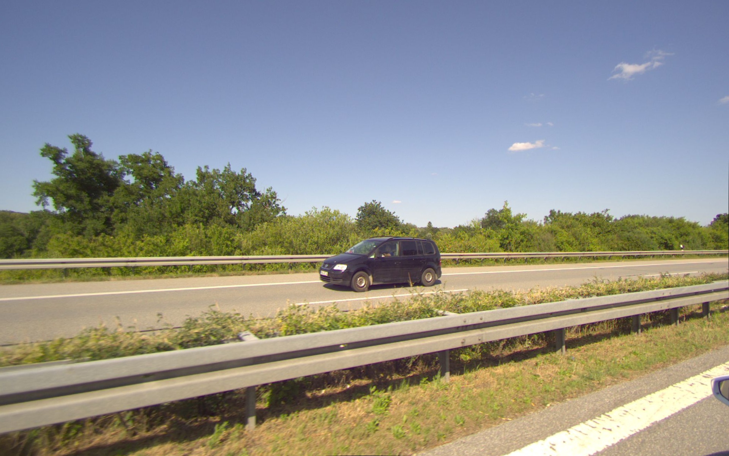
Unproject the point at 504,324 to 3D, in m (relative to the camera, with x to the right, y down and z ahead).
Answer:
(1.42, 0.93, 3.86)

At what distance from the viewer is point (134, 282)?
11.9 m

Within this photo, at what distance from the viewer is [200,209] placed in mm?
41095

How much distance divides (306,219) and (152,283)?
11433mm

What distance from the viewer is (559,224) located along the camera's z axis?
1365 inches

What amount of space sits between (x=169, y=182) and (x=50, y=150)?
52.0 feet

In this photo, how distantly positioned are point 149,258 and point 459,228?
22.7 m

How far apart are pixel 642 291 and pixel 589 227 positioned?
131ft

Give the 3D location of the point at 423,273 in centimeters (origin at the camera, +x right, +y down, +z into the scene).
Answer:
(191, 139, 1273)

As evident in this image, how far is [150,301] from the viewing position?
8.99 metres

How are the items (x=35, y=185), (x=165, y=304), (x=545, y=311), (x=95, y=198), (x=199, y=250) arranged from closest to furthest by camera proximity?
(x=545, y=311) < (x=165, y=304) < (x=199, y=250) < (x=35, y=185) < (x=95, y=198)

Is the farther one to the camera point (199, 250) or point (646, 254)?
point (646, 254)

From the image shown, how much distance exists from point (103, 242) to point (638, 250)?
1482 inches

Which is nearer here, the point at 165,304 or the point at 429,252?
the point at 165,304

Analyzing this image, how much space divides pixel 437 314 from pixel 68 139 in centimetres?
6308

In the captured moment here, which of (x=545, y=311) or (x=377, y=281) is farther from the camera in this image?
(x=377, y=281)

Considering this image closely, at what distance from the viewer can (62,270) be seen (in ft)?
49.2

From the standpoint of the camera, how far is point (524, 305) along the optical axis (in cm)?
397

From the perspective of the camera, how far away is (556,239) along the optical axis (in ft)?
105

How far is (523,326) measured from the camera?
3972 millimetres

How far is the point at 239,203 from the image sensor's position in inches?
1873

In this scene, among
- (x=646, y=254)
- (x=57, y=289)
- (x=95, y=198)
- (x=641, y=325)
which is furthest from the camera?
(x=95, y=198)

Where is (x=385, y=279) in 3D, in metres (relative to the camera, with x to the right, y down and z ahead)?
(0.65, 1.69, 13.57)
